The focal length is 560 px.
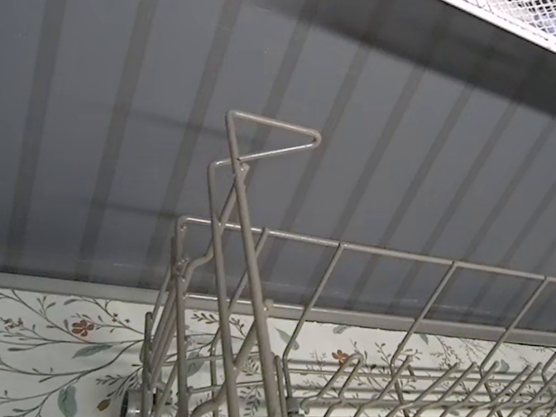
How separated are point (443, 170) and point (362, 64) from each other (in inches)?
5.87

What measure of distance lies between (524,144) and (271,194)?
264 mm

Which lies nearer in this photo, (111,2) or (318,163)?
(111,2)

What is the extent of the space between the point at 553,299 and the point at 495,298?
0.094 meters

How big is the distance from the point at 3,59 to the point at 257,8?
18.5 cm

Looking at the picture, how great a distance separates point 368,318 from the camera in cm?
60.0

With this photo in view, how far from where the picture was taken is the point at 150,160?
1.640ft

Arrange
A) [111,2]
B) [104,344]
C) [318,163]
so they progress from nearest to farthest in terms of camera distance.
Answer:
[111,2], [104,344], [318,163]

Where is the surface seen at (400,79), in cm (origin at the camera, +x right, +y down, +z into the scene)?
(11.2, -10.8, 48.1)

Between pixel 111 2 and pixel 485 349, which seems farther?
pixel 485 349

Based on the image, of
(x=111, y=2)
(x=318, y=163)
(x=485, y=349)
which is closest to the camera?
(x=111, y=2)

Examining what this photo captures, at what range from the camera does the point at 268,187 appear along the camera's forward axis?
53.2cm

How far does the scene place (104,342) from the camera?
49.5cm

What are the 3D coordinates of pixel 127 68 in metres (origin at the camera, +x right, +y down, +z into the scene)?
(-0.111, -0.102, 0.448)

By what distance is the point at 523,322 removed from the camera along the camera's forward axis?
724mm

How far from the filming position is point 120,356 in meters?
0.489

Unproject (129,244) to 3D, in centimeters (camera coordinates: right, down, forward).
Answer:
(-13.1, 3.0, 54.9)

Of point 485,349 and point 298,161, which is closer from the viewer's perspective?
point 298,161

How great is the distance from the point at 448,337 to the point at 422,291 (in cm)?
5.7

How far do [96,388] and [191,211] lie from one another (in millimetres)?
157

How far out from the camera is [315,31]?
44.6cm

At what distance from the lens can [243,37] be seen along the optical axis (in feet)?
1.453

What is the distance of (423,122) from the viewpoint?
0.512 meters
